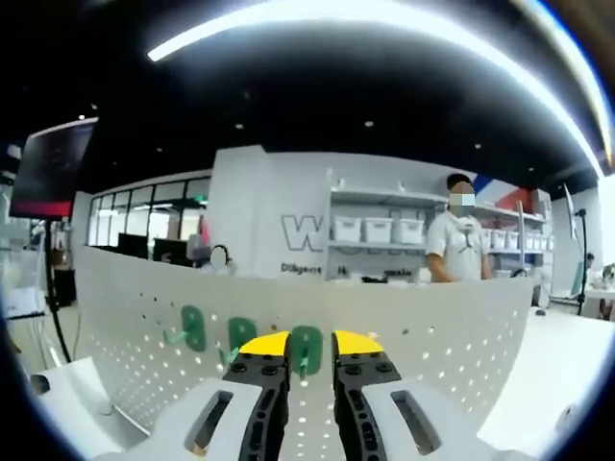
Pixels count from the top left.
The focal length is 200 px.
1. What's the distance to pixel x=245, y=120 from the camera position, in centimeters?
Looks like 218.1 cm.
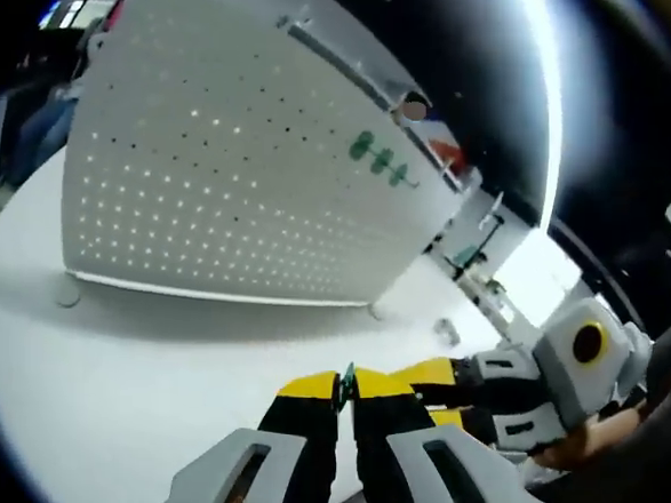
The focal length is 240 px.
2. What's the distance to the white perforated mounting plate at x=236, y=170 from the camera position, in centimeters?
Looks like 24.8 cm.
